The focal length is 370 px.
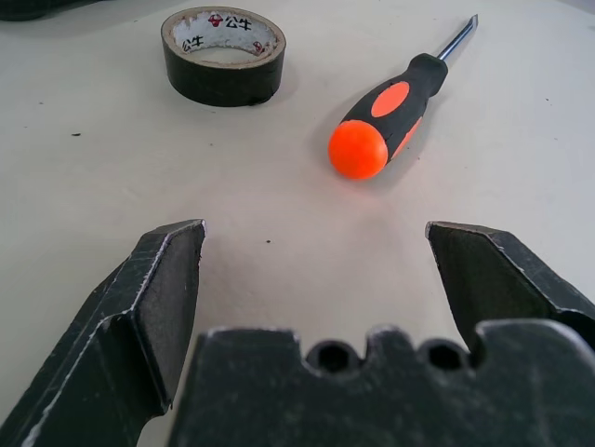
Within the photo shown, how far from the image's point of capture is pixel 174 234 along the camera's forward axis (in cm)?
8.0

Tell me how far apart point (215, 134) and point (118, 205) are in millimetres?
49

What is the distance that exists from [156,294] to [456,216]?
0.12m

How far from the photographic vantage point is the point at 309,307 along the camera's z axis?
0.373 feet

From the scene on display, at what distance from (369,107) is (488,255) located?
0.08 metres

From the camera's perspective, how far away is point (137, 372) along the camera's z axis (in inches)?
2.50

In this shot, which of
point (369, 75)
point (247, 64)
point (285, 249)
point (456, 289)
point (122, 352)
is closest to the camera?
point (122, 352)

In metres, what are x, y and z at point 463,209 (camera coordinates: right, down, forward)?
(0.070, -0.005, 0.151)

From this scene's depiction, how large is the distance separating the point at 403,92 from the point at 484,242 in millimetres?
86

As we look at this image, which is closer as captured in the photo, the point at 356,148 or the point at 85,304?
the point at 85,304

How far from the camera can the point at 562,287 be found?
0.06 metres

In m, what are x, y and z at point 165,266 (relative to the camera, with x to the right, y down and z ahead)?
(-0.025, 0.009, 0.071)

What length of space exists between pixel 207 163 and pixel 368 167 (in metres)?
0.06

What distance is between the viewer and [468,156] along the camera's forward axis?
0.17 m

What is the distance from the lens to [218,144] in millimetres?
150

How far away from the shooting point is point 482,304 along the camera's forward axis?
0.08 m

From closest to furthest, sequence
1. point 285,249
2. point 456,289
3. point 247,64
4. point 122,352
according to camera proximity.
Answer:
point 122,352
point 456,289
point 285,249
point 247,64

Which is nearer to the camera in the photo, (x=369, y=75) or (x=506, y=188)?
(x=506, y=188)

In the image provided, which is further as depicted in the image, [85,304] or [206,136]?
[206,136]

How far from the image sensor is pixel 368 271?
0.412ft

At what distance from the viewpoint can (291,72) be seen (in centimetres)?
18.6

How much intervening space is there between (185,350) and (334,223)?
74 mm

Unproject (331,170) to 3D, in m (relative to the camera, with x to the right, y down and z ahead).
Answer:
(0.016, -0.021, 0.152)
